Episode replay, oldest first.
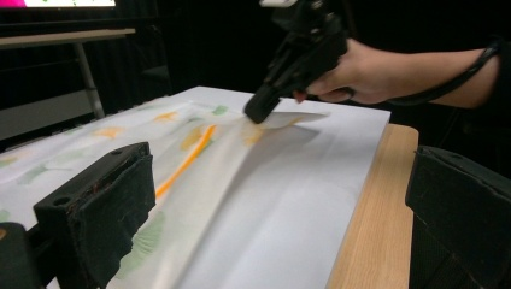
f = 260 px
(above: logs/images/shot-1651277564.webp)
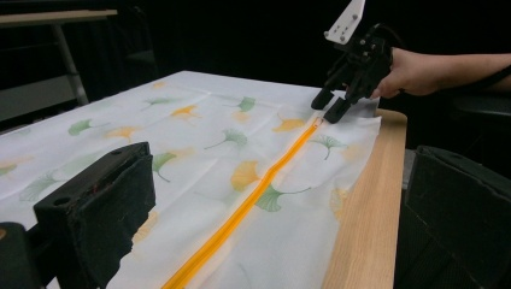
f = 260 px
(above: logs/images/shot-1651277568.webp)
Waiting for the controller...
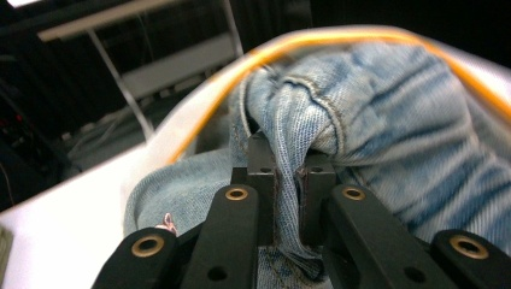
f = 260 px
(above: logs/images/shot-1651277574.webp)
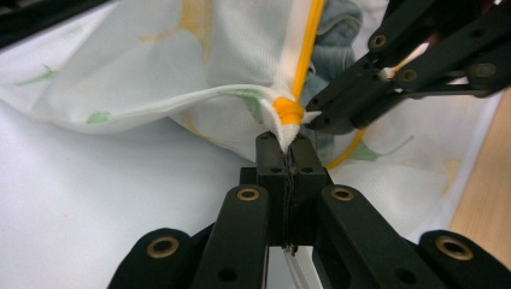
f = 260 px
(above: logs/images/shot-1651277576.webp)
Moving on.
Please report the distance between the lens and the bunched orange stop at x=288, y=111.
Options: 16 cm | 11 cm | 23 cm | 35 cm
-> 11 cm
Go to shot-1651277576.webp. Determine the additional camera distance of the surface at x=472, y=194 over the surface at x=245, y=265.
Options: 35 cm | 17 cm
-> 17 cm
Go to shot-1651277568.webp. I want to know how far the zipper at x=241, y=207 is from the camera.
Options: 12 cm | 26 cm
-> 26 cm
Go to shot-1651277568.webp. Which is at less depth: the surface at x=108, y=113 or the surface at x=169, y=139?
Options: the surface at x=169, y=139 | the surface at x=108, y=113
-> the surface at x=169, y=139
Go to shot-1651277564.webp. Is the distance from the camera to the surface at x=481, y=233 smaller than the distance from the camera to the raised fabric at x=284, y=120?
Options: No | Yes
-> Yes
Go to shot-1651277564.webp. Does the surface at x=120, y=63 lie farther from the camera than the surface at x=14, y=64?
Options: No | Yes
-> Yes
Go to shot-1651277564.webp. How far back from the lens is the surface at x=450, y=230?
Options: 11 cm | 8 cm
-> 8 cm
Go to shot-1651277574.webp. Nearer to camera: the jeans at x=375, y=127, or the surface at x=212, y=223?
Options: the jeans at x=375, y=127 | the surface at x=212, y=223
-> the surface at x=212, y=223
